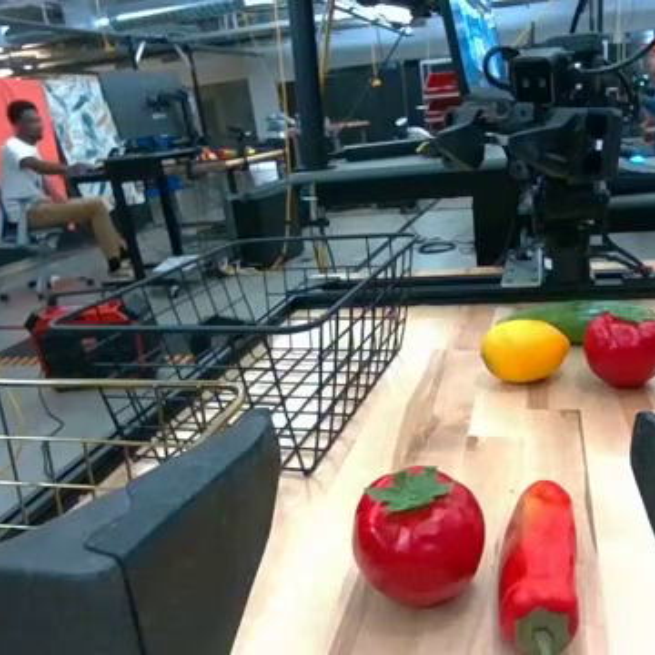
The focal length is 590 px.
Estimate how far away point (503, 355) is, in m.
0.52
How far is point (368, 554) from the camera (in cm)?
28.8
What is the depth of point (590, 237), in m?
0.73
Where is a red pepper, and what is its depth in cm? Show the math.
Location: (541, 564)
Opposite edges: (499, 567), (575, 567)
Apparent size = 575 - 499 = 76 px
Actual size ≈ 3.7 cm
Depth = focal length * actual size / apparent size = 590 * 3.7 / 76 = 28.7 cm
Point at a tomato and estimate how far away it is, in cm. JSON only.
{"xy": [417, 534], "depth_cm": 28.1}
